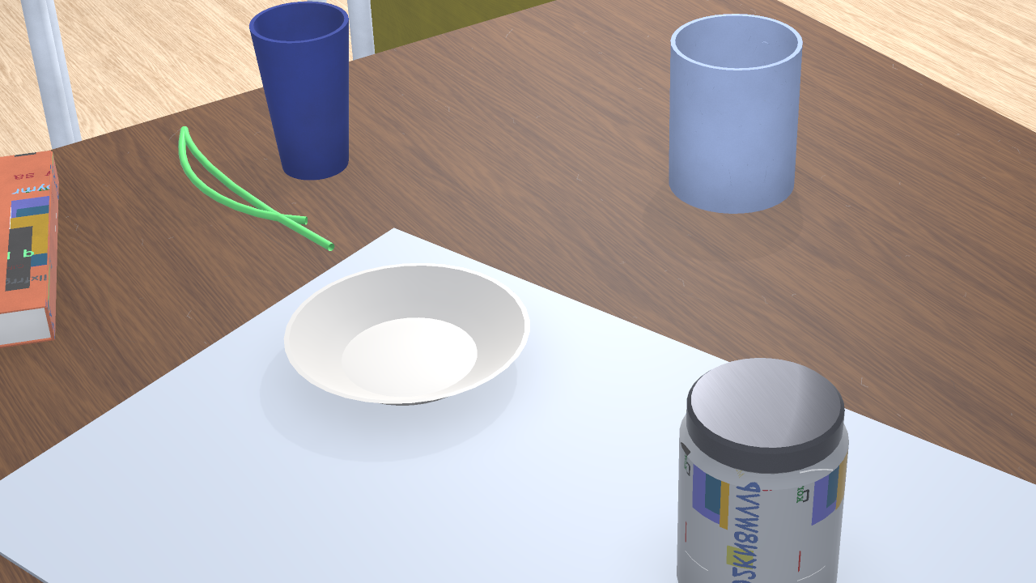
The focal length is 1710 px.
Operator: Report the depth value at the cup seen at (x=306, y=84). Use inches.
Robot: About 45.7 inches
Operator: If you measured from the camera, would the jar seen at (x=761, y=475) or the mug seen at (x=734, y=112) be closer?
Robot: The jar
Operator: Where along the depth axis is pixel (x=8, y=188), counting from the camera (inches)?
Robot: About 45.8 inches
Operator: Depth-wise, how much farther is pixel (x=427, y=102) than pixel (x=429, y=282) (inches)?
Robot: About 9.7 inches
